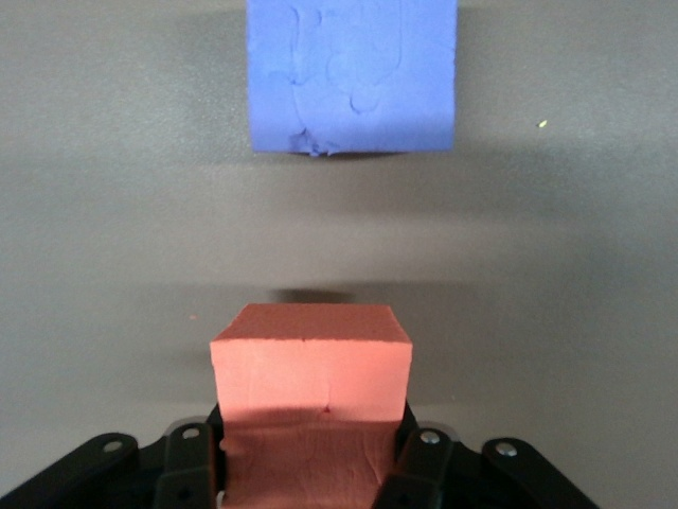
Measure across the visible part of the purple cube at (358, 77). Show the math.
Physical size ~ 6.0 cm
Edges: (248, 77), (455, 77)
Size in pixels = 455 - 248 = 207 px
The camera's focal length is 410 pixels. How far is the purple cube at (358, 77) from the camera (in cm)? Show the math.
Depth = focal length * physical size / size in pixels = 410 * 6.0 / 207 = 11.9 cm
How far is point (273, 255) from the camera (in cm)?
19.3
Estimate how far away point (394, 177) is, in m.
0.183
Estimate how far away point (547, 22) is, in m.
0.165
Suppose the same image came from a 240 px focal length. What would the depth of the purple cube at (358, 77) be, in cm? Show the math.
Depth = focal length * physical size / size in pixels = 240 * 6.0 / 207 = 7.0 cm
